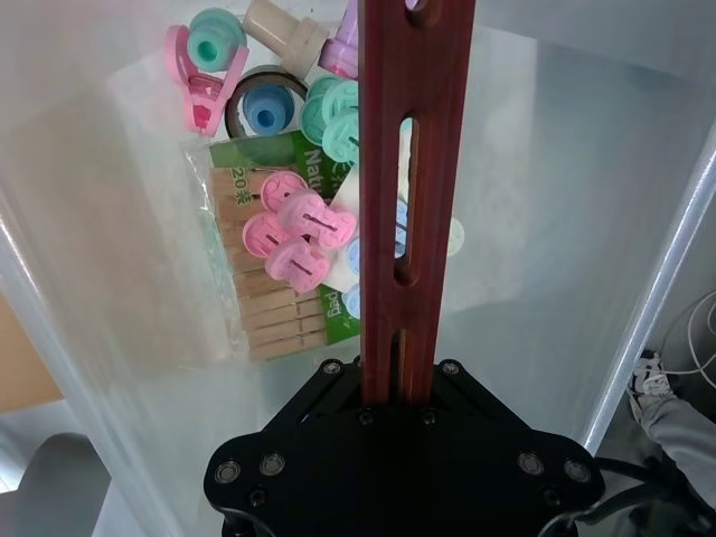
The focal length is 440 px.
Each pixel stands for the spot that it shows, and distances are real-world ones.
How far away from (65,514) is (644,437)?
5.499 feet

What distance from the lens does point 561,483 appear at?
0.105 m

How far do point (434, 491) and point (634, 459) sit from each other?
1802 mm

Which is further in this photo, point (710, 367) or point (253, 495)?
point (710, 367)

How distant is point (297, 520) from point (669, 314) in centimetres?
148.4

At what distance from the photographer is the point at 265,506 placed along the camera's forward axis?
0.328ft

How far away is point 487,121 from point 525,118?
2.7 cm

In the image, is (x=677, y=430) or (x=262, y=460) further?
(x=677, y=430)

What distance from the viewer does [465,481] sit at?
106 millimetres

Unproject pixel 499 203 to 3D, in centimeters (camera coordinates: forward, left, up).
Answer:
(35.7, -11.7, 5.4)

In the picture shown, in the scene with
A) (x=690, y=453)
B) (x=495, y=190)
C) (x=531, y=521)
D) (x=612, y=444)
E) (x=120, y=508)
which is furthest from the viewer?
(x=612, y=444)

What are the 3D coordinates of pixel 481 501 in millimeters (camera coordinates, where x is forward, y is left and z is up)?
(101, -29, -54)

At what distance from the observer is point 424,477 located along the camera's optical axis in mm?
106

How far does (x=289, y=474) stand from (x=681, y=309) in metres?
1.502

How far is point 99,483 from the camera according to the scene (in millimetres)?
430

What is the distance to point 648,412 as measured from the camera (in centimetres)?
132.0

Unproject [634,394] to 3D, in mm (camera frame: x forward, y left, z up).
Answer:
(1339, -861, -386)

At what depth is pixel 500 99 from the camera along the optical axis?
32.4 centimetres

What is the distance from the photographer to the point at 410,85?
0.291 feet

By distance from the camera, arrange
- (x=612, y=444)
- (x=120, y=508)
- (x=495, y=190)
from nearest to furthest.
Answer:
(x=495, y=190)
(x=120, y=508)
(x=612, y=444)

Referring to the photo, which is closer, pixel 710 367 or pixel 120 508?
pixel 120 508

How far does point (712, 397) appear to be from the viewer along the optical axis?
1.303 meters

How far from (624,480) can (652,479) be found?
96mm
